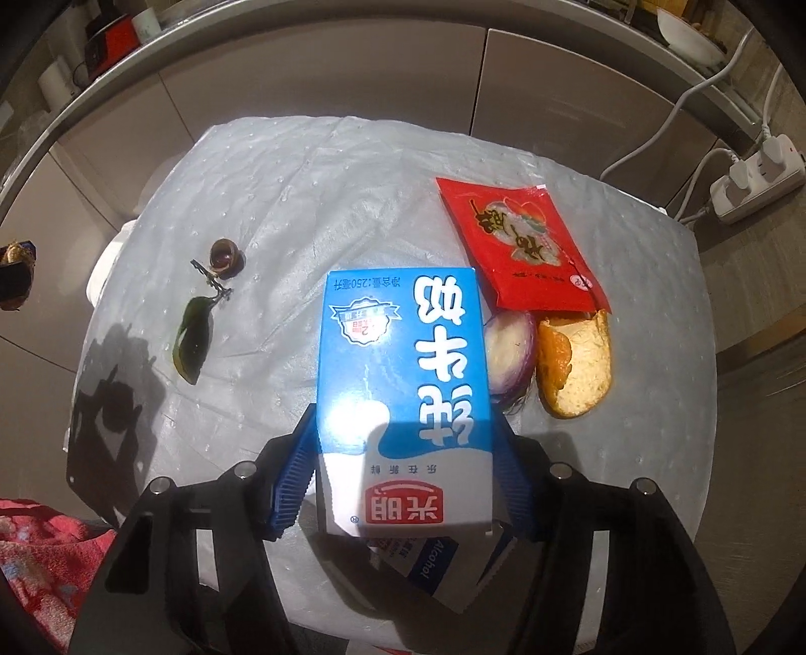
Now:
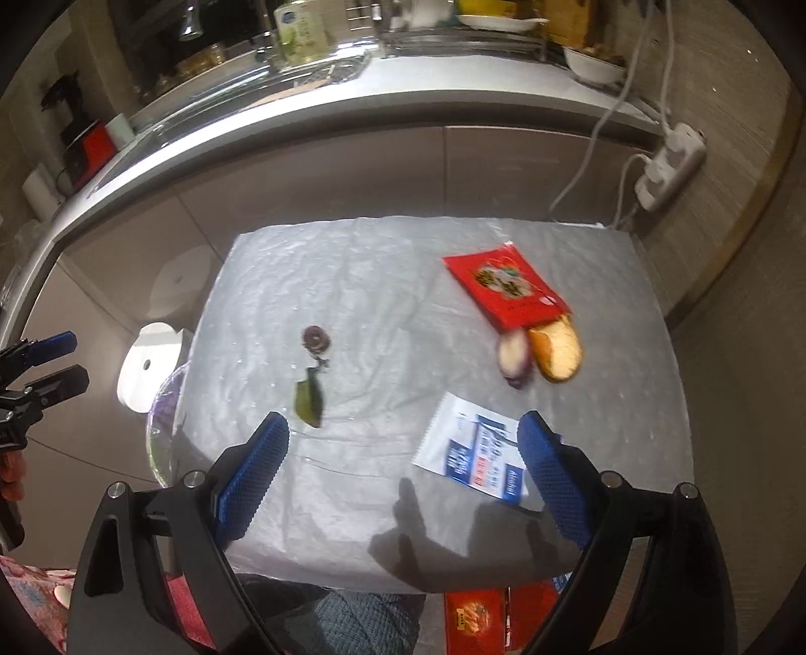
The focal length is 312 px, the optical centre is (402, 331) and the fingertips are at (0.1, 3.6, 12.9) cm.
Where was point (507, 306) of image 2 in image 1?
[514, 271]
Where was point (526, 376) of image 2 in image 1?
[514, 396]
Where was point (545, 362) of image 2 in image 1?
[551, 383]
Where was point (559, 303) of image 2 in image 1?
[596, 291]
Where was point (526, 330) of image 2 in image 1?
[535, 319]
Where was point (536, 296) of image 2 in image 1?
[564, 269]
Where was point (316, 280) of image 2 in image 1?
[260, 182]
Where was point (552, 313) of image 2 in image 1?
[582, 303]
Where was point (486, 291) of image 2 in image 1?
[489, 239]
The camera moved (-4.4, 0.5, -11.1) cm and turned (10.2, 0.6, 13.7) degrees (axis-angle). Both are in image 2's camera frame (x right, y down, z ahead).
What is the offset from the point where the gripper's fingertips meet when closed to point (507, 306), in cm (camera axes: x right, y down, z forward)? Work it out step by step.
Same point in image 1: (514, 271)
Lens distortion: too large to triangulate
Depth ≈ 27.0 cm
Right of the camera ≈ 9.5 cm
Down from the camera ≈ -2.3 cm
Offset = (right, down, depth) − fingertips = (9.5, -2.3, 27.0) − (0.1, 3.6, 12.9) = (9.4, -5.9, 14.1) cm
Would the fingertips close on that exact spot? no
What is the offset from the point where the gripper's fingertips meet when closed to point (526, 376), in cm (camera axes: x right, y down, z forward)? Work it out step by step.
Same point in image 1: (514, 396)
Lens distortion: small
With the camera's turn undone = (514, 396) rotated by (-10.2, -0.6, -13.7) degrees = (535, 426)
Parallax in y = 426 − 376 = 50 px
Pixels from centre = 426 − 331 = 95 px
Depth = (focal length × move down − pixels from centre × move ahead) / parallax = (312 × 0.5 − 95 × (-11.1)) / 50 = (156 − (-1054.5)) / 50 = 1210.5 / 50 = 24.2 cm
Right of the camera ≈ 10.3 cm
Down from the camera ≈ 3.7 cm
Offset = (right, down, depth) − fingertips = (10.3, 3.7, 24.2) − (0.1, 3.6, 12.9) = (10.2, 0.1, 11.3) cm
Would the fingertips close on that exact spot? no
